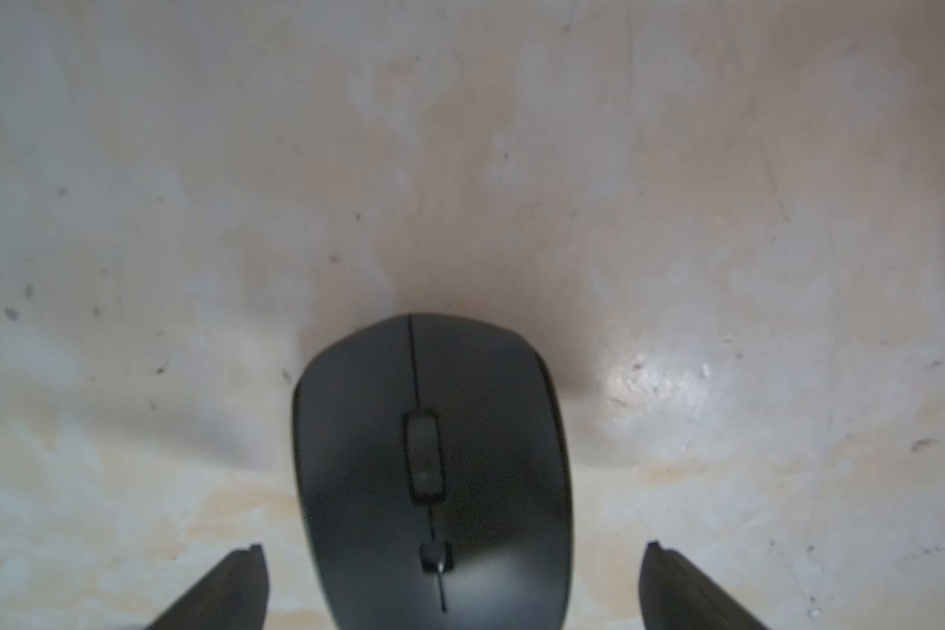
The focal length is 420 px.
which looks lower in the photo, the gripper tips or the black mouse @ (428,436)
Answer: the gripper tips
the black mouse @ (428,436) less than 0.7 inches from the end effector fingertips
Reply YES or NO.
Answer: NO
